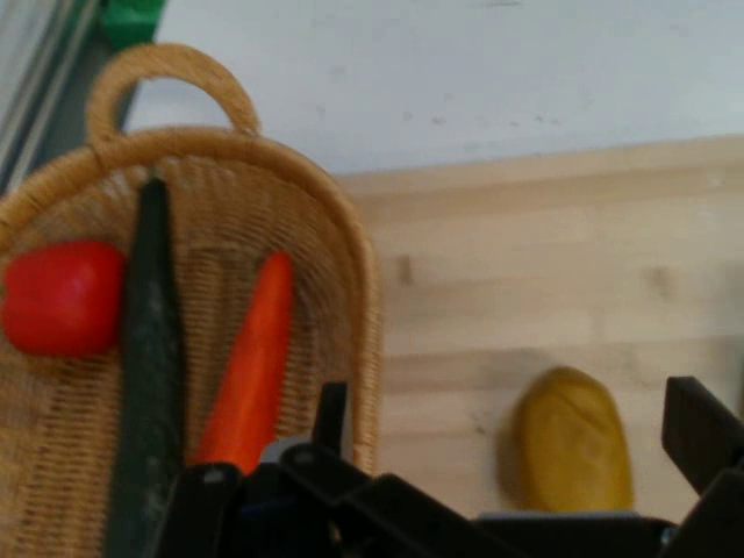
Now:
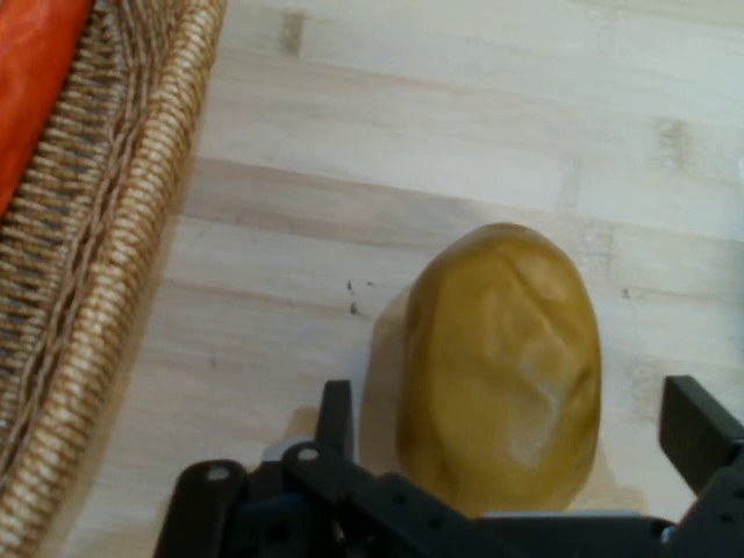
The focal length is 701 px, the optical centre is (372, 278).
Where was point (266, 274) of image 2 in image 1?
[425, 421]
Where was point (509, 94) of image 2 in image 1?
[545, 275]
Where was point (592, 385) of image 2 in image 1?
[621, 456]
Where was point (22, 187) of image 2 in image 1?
[282, 400]
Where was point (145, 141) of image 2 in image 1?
[365, 379]
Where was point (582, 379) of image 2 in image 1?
[615, 453]
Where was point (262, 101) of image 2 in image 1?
[397, 315]
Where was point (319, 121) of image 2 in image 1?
[433, 319]
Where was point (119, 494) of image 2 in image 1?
out of view
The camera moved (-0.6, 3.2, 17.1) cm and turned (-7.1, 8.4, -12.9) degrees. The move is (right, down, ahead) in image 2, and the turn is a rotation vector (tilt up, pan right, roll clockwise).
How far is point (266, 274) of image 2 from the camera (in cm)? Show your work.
Match in image 1: (425, 421)
Lens distortion: small
With the camera's turn undone = (425, 421) rotated by (7.1, -8.4, 12.9) degrees = (300, 330)
Disparity in y = 330 - 274 = 56 px
Pixels from centre = 330 - 278 = 52 px
Depth = (focal length × move down - pixels from centre × move ahead) / disparity = (701 × 3.2 - 52 × 17.1) / 56 = (2243.2 - 889.2) / 56 = 1354 / 56 = 24.2 cm
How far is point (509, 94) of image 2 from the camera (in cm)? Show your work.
Match in image 1: (545, 275)
Lens distortion: small
With the camera's turn undone = (545, 275) rotated by (7.1, -8.4, 12.9) degrees = (446, 216)
Disparity in y = 216 - 94 = 122 px
Pixels from centre = 216 - 278 = -62 px
Depth = (focal length × move down - pixels from centre × move ahead) / disparity = (701 × 3.2 - (-62) × 17.1) / 122 = (2243.2 - (-1060.2)) / 122 = 3303.4 / 122 = 27.1 cm
